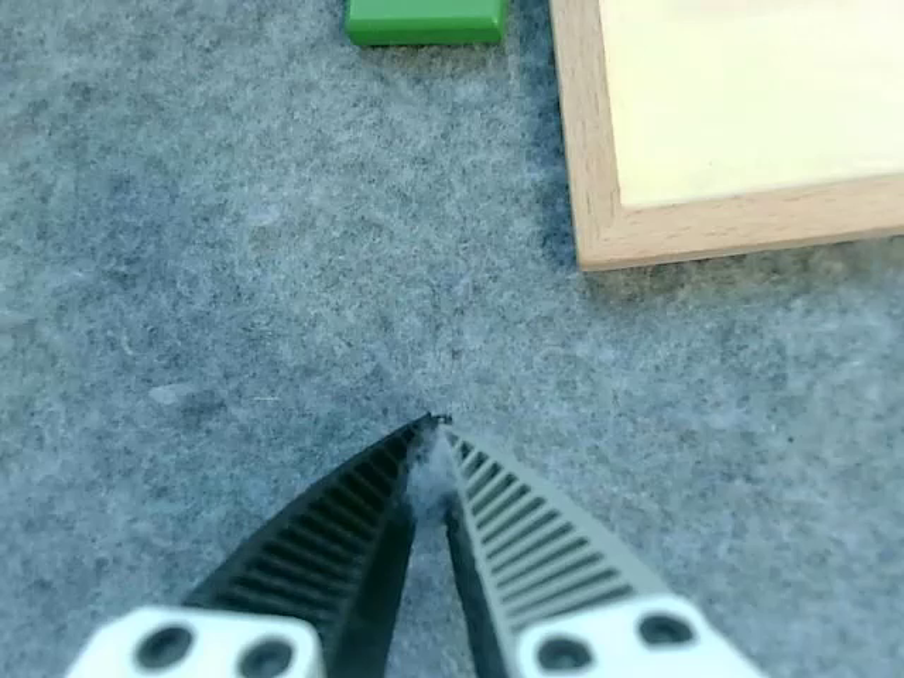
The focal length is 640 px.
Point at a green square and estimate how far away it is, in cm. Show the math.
Pixel: (423, 21)
Edges: (345, 23), (504, 23)
Size in the image = 504 - 345 = 159 px
True size ≈ 3.6 cm
Depth = focal length × true size / size in the image = 640 × 3.6 / 159 = 14.5 cm
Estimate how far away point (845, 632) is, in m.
0.119
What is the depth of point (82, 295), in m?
0.159
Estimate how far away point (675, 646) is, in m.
0.072
